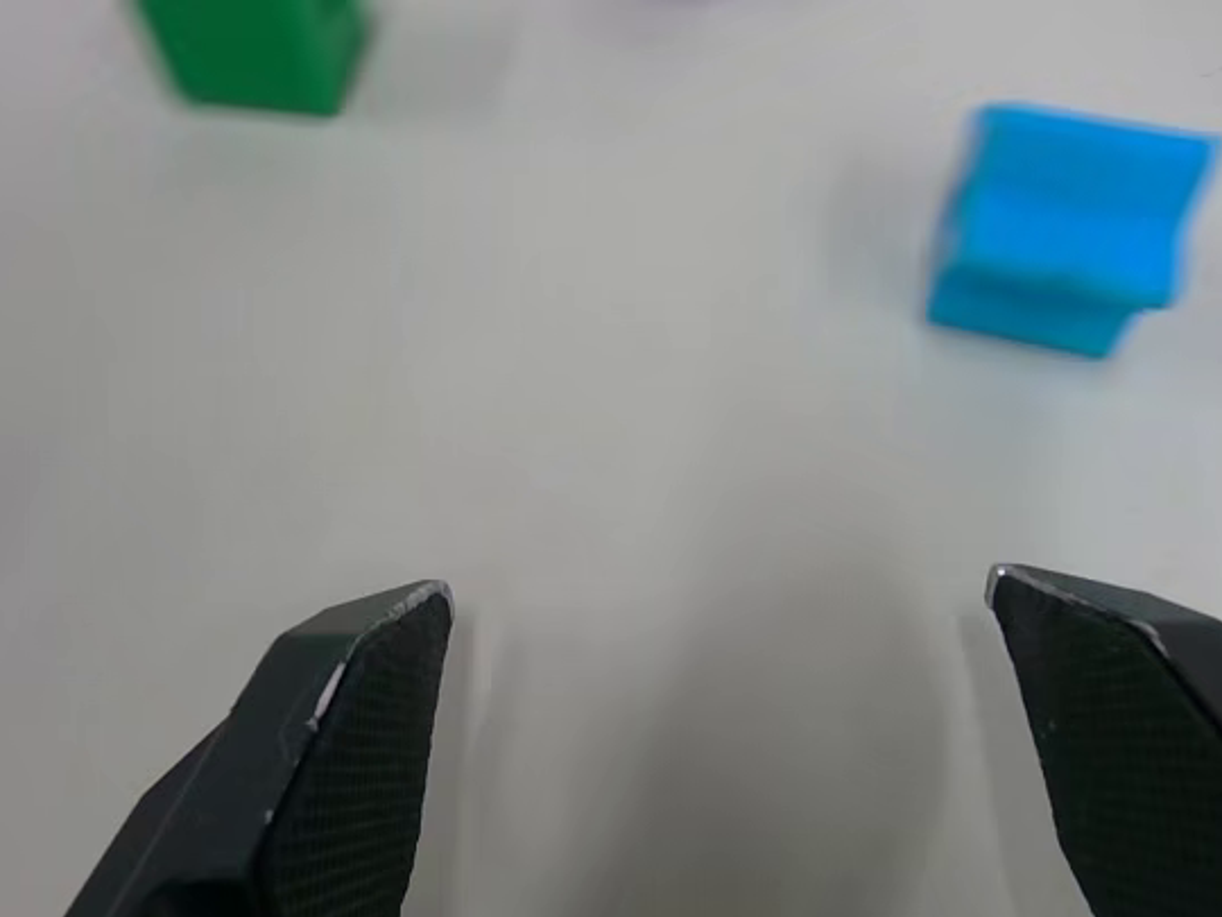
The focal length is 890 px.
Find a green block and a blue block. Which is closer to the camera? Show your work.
Green block: at (252, 48), depth ≈ 14.4 cm
Blue block: at (1071, 227), depth ≈ 11.5 cm
Depths: 11.5 < 14.4
Closer to the camera: blue block
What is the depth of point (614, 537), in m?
0.12
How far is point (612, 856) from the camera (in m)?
0.10
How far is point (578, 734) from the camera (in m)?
0.11
